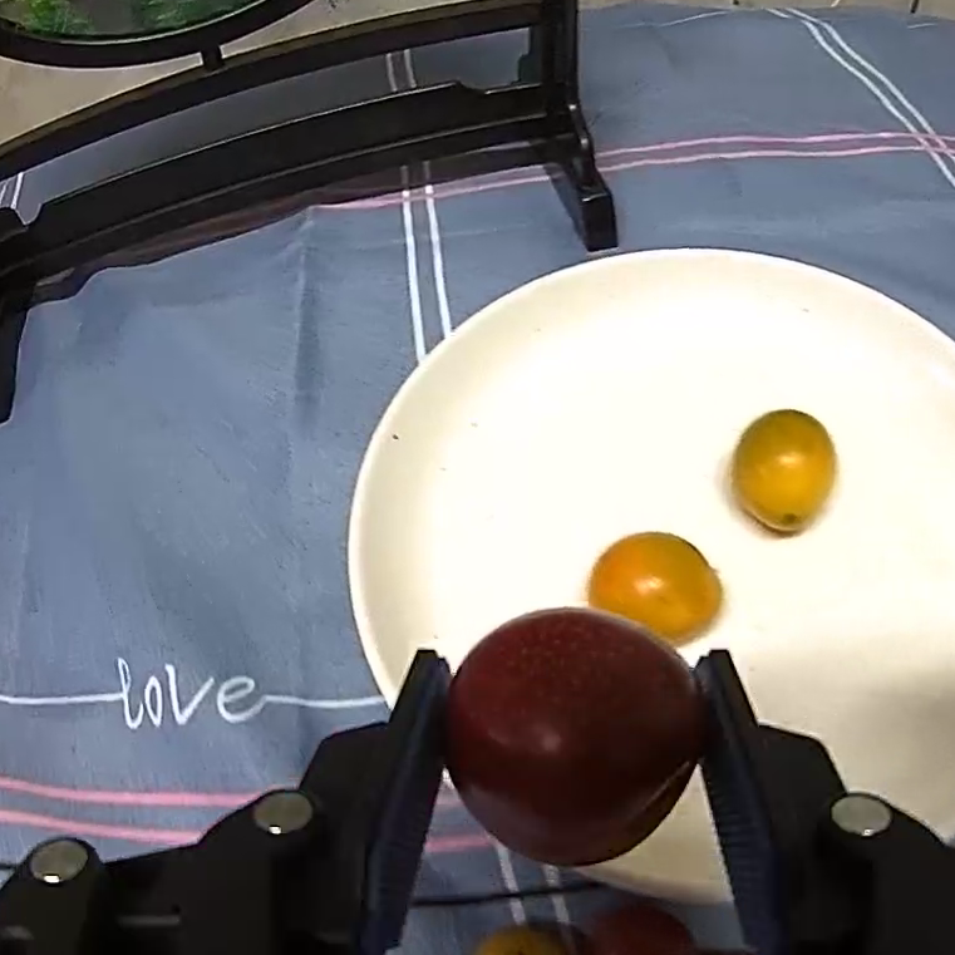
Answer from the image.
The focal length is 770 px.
> If the yellow fruit at (781,471) were turned to face toward the dark purple fruit at (579,725), which way would it face in the image, left or right?
Left
> Scanning this image right to left, as in Arabic, would you reach the yellow fruit at (781,471) after or before the centre?
Before
> If the camera focused exactly on the yellow fruit at (781,471), would the dark purple fruit at (579,725) be blurred because it lies in front of the focus or behind the focus?
In front of the focus
